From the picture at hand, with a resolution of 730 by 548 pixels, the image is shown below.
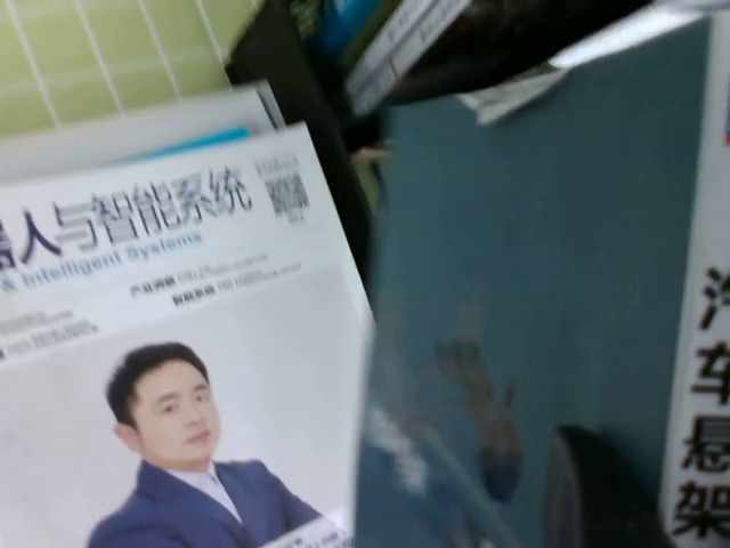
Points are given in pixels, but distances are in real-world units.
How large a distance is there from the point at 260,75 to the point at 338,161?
0.311 ft

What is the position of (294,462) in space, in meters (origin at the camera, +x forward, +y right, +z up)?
(0.380, -0.034, -0.100)

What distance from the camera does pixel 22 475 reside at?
1.063 ft

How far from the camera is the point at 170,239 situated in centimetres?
37.5

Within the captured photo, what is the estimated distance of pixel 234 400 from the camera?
0.37 m

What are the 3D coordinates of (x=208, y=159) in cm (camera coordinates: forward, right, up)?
(39.3, -8.4, 7.0)

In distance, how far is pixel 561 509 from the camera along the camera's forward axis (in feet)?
0.33

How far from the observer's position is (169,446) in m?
0.35

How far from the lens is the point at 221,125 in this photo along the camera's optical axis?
43.5 cm

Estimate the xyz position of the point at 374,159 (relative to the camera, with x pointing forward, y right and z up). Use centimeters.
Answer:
(45.6, 1.2, 8.2)

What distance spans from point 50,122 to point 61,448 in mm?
218

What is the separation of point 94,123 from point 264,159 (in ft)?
0.33

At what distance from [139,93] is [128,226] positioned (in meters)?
0.15

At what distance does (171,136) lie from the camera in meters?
0.42

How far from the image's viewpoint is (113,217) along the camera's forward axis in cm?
36.4

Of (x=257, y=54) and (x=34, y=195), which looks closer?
(x=34, y=195)

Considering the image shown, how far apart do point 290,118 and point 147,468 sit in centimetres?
23.1

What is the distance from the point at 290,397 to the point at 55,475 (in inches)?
4.84

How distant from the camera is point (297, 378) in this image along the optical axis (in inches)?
15.37

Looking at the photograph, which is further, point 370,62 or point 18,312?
point 370,62
